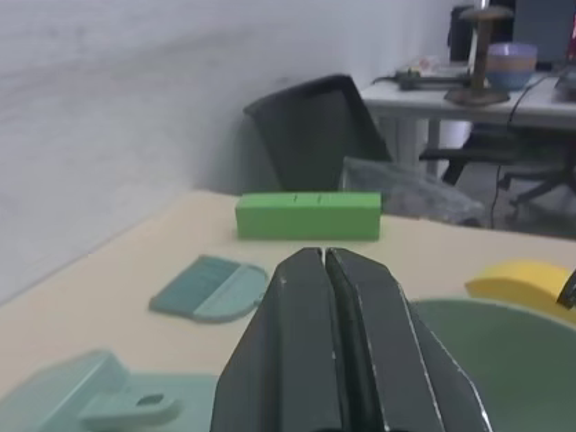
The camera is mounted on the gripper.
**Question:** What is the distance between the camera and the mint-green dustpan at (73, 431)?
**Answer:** roughly 36.9 centimetres

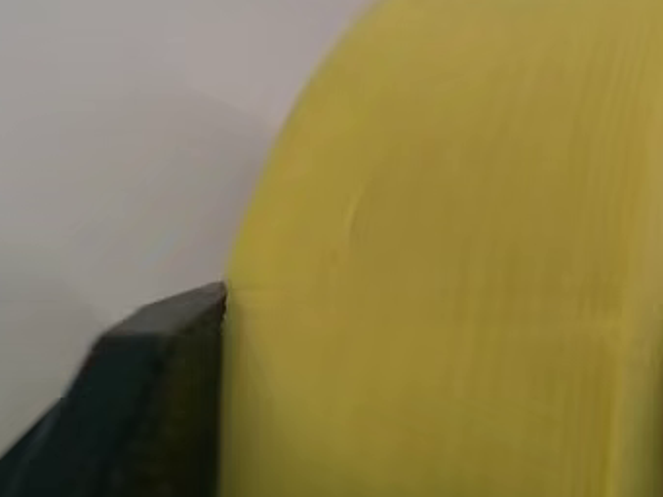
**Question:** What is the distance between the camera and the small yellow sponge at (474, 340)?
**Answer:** roughly 7.6 centimetres

